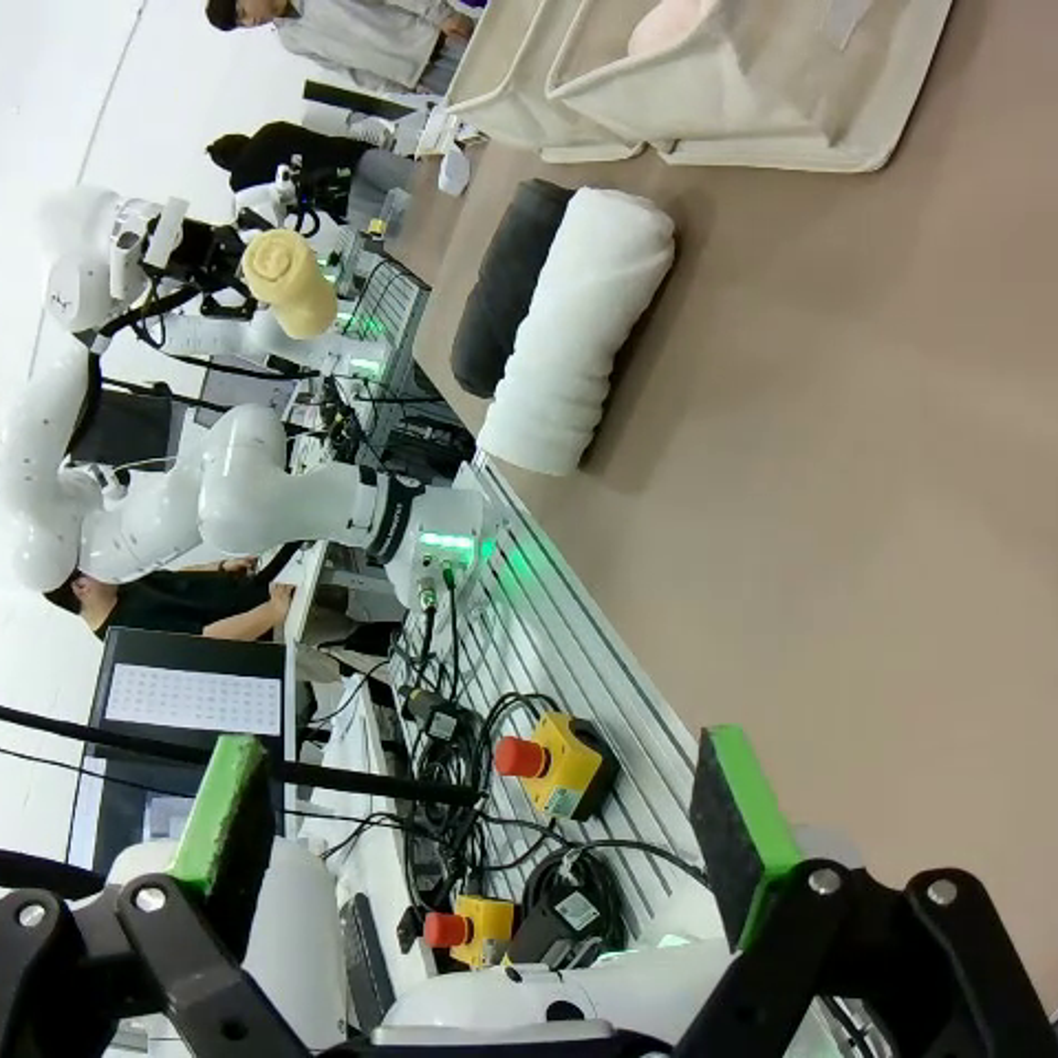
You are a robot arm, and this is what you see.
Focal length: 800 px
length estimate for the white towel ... 8.2 inches
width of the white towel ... 2.8 inches
